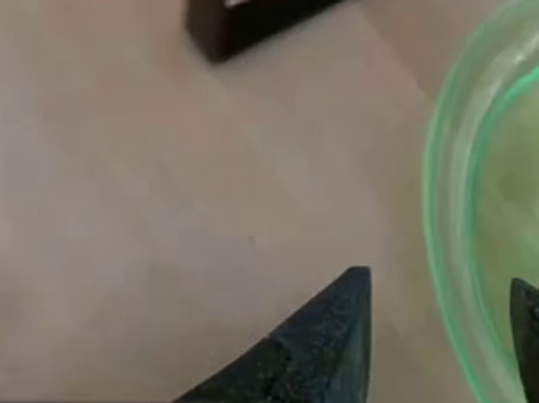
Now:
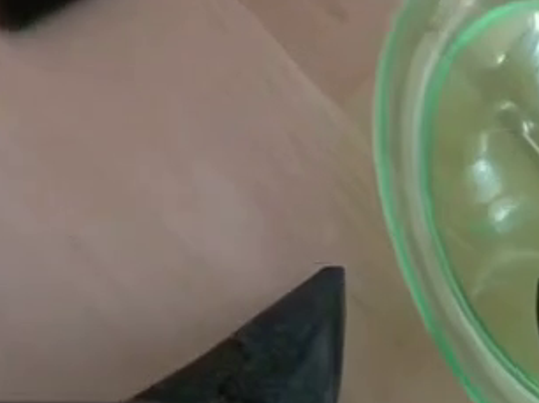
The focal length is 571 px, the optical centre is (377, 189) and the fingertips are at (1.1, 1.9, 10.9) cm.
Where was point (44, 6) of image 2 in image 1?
[246, 42]
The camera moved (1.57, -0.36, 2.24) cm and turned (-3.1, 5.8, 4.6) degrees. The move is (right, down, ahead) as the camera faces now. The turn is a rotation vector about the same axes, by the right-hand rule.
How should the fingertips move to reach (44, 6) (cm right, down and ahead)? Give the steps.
Same point in image 1: (246, 42)
Lens distortion: small
With the camera's turn undone = (246, 42) rotated by (3.1, -5.8, -4.6) degrees = (168, 17)
Disparity in x = 168 − 44 = 124 px
Pixels from centre = 168 − 377 = -209 px
Depth = (focal length × move right − pixels from centre × move ahead) ÷ disparity = (571 × 1.57 − (-209) × 2.24) ÷ 124 = (896.47 − (-468.16)) ÷ 124 = 1364.63 ÷ 124 = 11.0 cm
Right of the camera = (x − centre x) × depth ÷ focal length = (44 − 377) × 11.0 ÷ 571 = -6.4 cm
Down from the camera = (y − centre y) × depth ÷ focal length = (6 − 189) × 11.0 ÷ 571 = -3.5 cm
Offset = (right, down, depth) − fingertips = (-6.4, -3.5, 11.0) − (1.1, 1.9, 10.9) = (-7.5, -5.4, 0.1) cm
Would closing now pinch that exact spot? no
